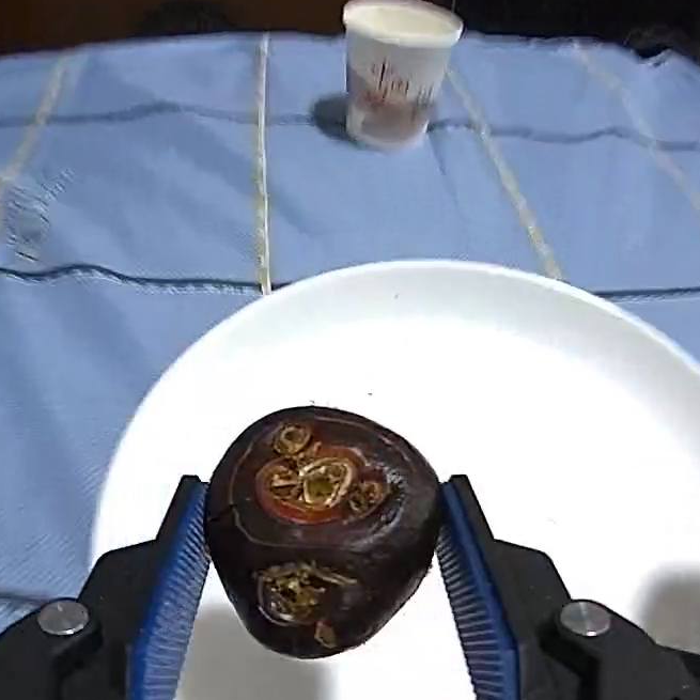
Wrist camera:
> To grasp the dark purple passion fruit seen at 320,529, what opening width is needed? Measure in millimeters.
41
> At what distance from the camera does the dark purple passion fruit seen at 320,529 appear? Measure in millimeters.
103
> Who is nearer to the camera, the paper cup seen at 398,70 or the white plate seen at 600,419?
white plate
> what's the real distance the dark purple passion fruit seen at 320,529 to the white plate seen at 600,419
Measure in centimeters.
19.6
